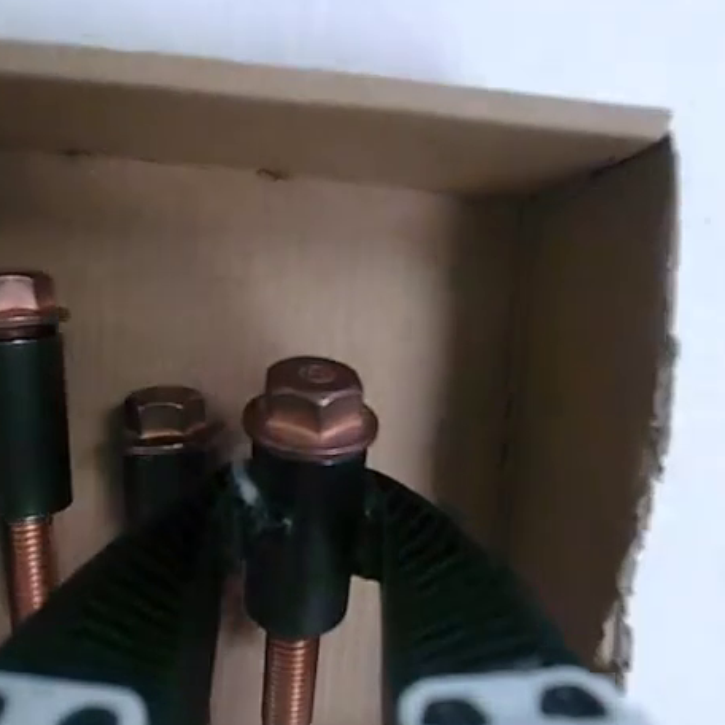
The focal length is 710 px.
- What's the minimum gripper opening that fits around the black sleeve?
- The width of the black sleeve is 2.0 centimeters.
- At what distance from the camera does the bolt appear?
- The camera depth at the bolt is 11.2 centimeters.
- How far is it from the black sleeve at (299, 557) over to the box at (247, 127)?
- The estimated distance from the box to the black sleeve is 7.2 centimeters.
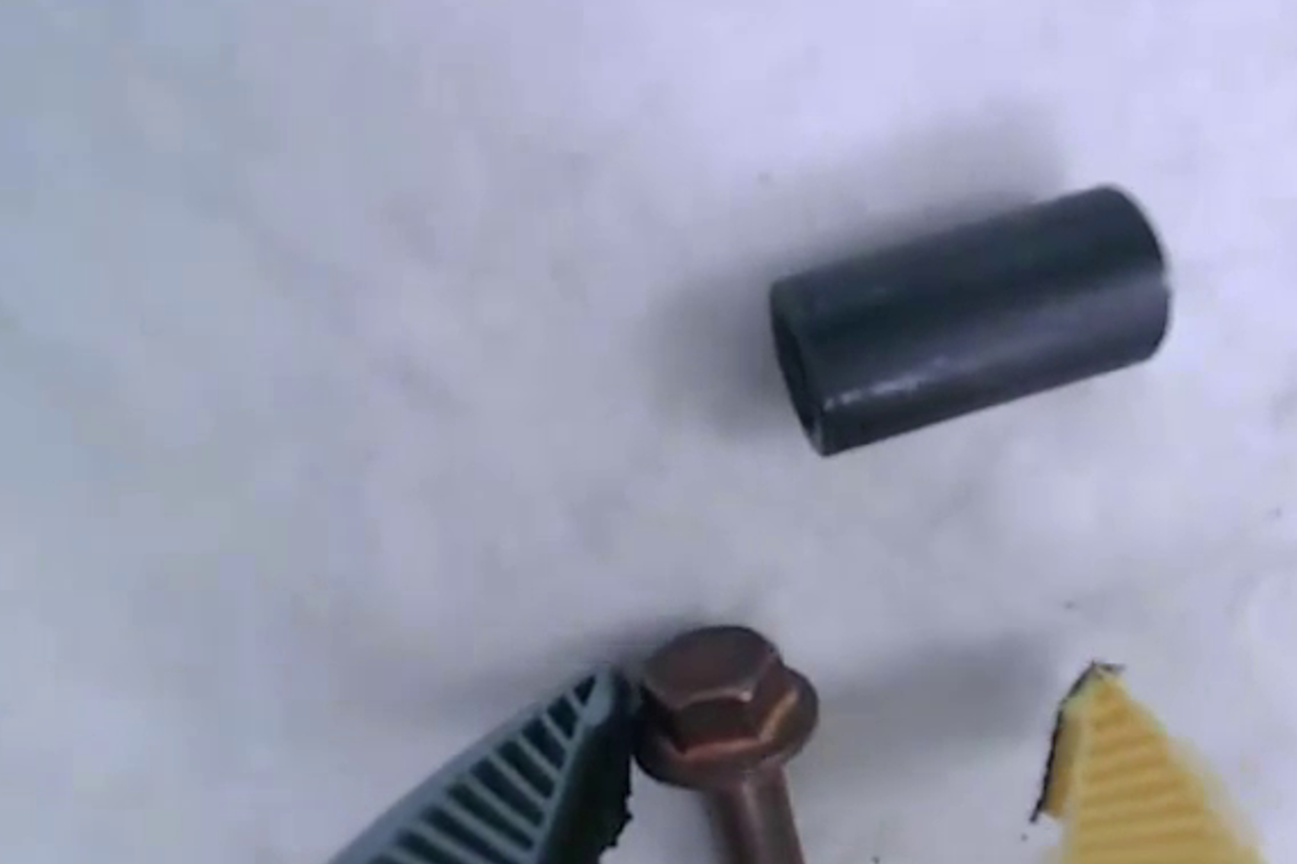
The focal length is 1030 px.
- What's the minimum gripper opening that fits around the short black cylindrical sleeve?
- The width of the short black cylindrical sleeve is 1.9 centimeters.
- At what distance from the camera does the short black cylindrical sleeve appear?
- The camera depth at the short black cylindrical sleeve is 10.7 centimeters.
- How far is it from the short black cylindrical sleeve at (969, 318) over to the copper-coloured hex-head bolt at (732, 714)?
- The estimated distance from the copper-coloured hex-head bolt to the short black cylindrical sleeve is 5.1 centimeters.
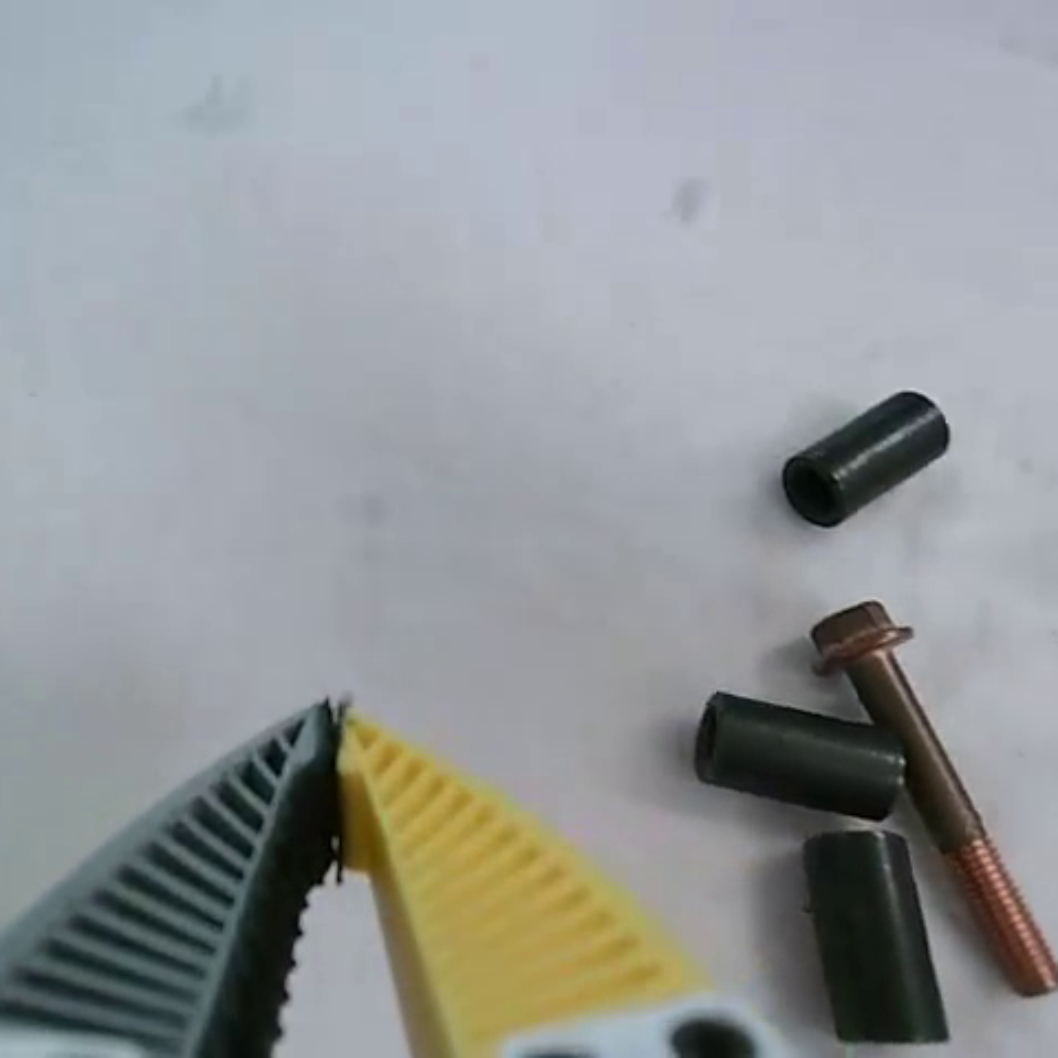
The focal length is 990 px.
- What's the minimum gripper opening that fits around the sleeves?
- The width of the sleeves is 1.8 centimeters.
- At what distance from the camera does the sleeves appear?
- The camera depth at the sleeves is 18.9 centimeters.
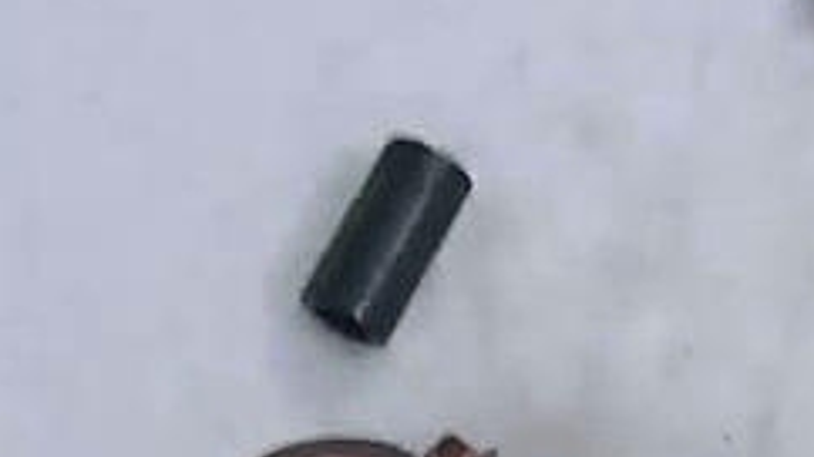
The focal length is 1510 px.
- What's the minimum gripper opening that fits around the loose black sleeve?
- The width of the loose black sleeve is 1.8 centimeters.
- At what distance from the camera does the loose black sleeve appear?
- The camera depth at the loose black sleeve is 27.5 centimeters.
